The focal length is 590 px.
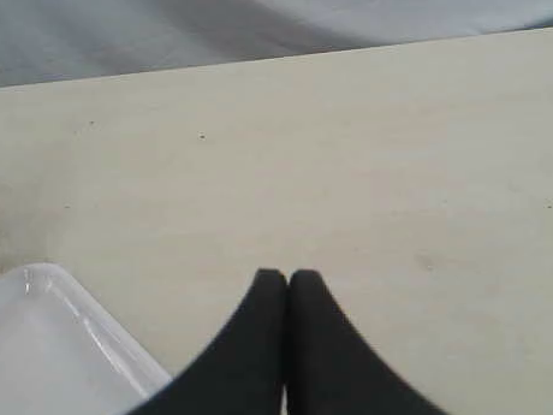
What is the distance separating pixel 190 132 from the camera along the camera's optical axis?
22.11 inches

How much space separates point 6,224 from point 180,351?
207mm

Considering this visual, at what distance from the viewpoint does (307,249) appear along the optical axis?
41.6cm

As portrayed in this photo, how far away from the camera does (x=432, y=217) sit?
0.432 metres

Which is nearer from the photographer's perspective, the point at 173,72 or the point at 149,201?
the point at 149,201

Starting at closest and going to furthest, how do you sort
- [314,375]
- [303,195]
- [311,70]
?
[314,375] < [303,195] < [311,70]

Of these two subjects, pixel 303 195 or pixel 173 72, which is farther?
pixel 173 72

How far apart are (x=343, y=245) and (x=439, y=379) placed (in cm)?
11.8

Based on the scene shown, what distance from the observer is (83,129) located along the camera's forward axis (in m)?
0.585

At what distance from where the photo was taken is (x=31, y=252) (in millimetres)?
442

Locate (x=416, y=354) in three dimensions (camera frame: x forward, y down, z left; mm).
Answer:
(341, 82, -78)

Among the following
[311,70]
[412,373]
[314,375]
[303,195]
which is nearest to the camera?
[314,375]

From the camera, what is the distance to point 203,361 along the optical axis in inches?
3.25

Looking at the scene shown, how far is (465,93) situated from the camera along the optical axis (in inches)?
22.68

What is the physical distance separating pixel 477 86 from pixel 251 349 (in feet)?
1.830

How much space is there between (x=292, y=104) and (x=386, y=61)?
0.134 metres

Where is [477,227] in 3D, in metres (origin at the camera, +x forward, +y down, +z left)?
(0.419, 0.014, -0.141)

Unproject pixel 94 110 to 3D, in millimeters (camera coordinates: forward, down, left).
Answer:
(616, -102, 191)

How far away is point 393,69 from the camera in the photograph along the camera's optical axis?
63.1cm

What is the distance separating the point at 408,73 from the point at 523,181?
20.9 cm

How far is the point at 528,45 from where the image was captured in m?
0.649

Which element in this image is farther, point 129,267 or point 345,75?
point 345,75

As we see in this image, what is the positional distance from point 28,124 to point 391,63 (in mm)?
391
